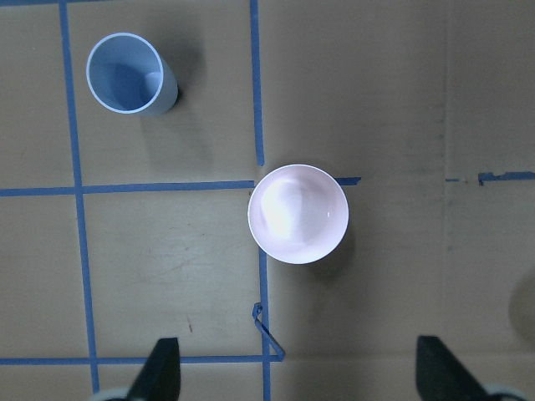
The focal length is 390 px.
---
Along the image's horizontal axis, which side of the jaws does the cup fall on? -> left
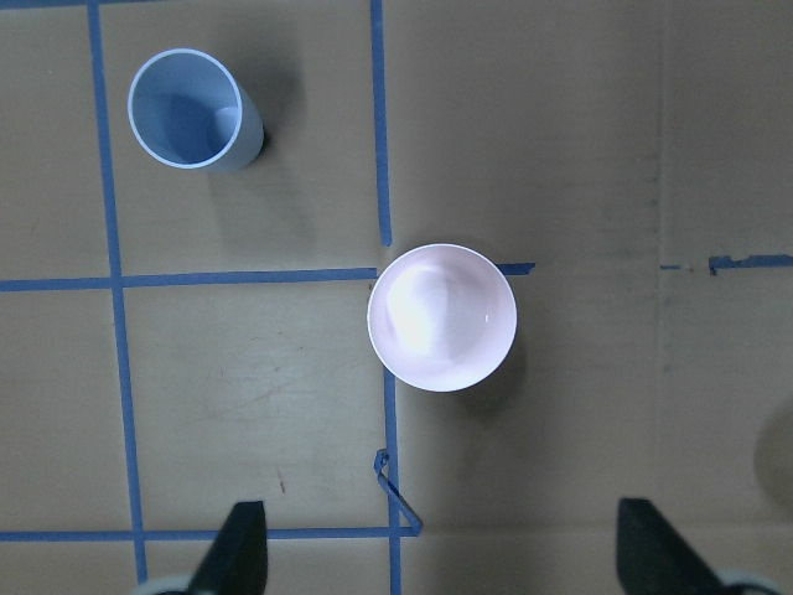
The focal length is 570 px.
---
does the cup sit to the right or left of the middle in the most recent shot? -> left
